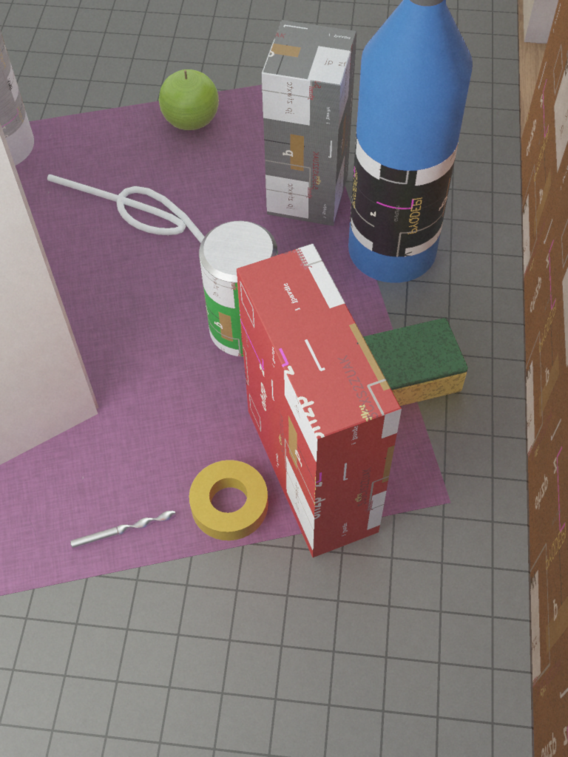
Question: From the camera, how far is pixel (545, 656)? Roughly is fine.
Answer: About 1263 mm

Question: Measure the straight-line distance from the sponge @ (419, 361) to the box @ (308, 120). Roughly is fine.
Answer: About 238 mm

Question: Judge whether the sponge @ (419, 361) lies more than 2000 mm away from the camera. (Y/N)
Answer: N

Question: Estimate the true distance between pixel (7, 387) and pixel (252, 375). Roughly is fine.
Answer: About 195 mm

